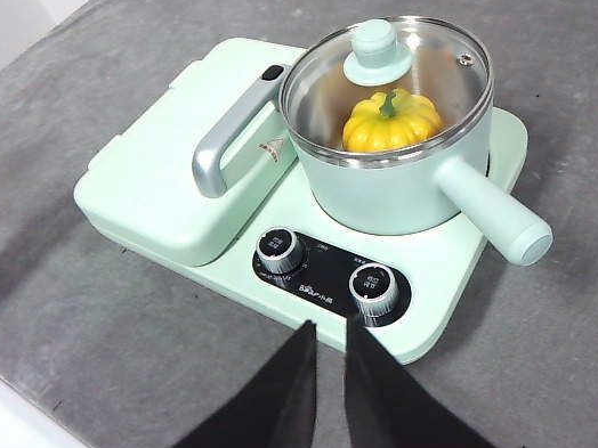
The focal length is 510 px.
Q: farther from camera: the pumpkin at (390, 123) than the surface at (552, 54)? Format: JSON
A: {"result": false}
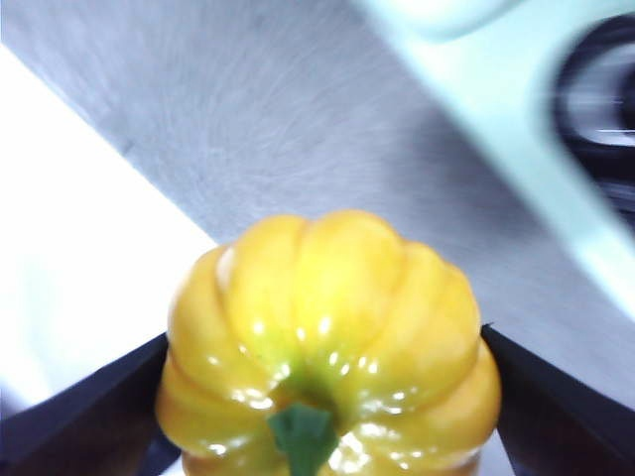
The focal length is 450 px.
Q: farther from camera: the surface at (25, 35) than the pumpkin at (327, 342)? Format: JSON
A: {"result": true}
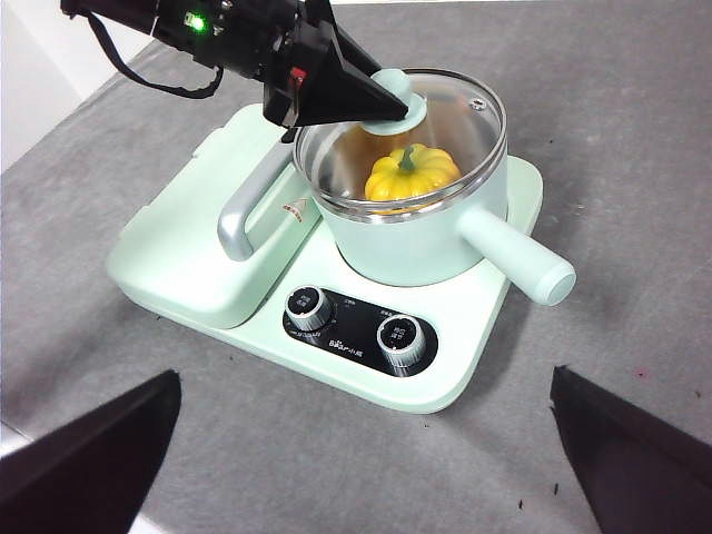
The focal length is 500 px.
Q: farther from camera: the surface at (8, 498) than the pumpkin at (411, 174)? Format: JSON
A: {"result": false}
